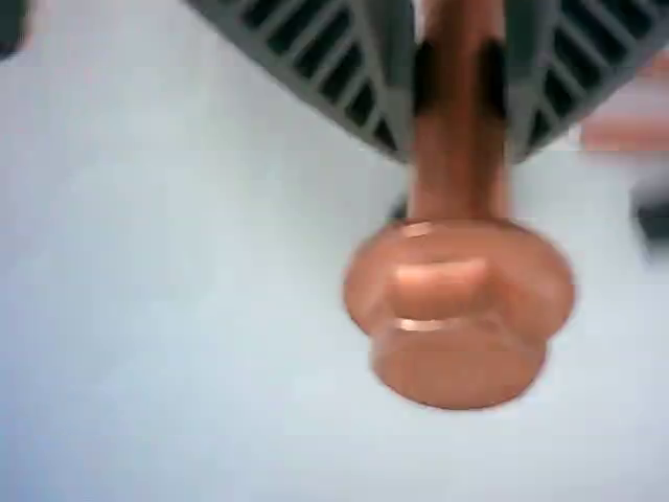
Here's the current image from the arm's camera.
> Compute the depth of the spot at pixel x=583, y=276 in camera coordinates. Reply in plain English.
338 mm from the camera.
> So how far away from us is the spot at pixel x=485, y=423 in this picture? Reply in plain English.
Roughly 312 mm.
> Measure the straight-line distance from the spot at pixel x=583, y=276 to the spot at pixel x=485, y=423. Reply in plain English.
I'd say 126 mm.
